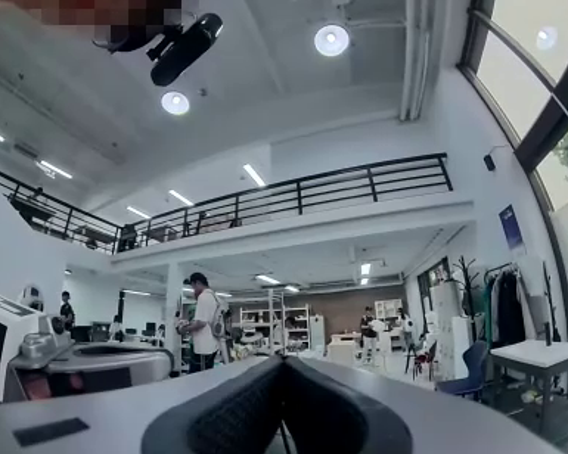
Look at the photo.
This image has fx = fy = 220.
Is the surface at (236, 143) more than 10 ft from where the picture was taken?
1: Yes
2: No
1
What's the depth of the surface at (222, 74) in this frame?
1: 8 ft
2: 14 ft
2
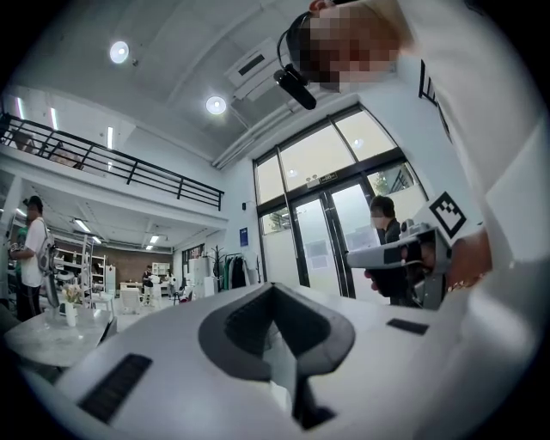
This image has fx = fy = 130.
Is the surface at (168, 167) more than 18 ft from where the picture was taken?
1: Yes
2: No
2
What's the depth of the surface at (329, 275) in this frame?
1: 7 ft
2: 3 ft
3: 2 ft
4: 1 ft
1
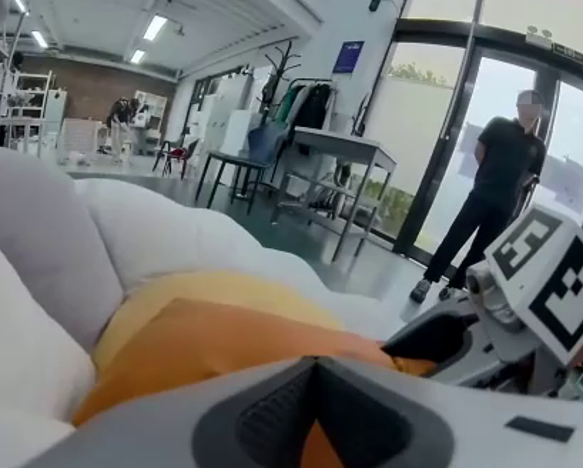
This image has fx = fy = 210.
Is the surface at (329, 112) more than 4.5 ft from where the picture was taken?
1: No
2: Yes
2
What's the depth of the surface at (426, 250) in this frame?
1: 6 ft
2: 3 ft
1
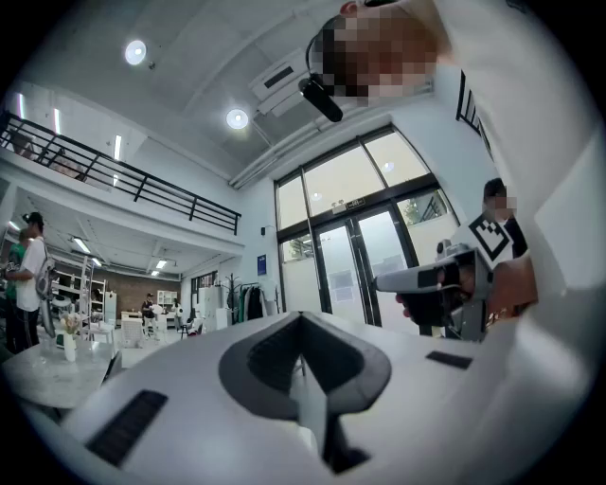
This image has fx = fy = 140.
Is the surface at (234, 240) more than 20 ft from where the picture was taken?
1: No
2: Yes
1
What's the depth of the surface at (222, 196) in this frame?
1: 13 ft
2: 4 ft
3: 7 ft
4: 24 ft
1
